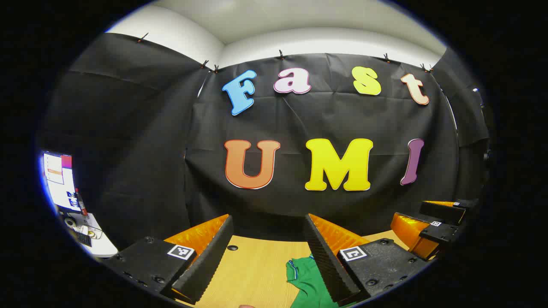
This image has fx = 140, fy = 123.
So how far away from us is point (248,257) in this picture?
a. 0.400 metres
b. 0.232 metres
a.
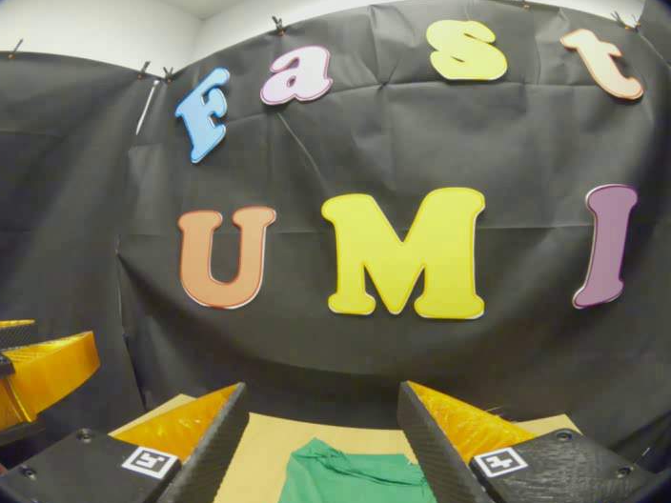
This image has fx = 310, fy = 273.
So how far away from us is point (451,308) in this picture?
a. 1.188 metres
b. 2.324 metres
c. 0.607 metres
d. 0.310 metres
c.
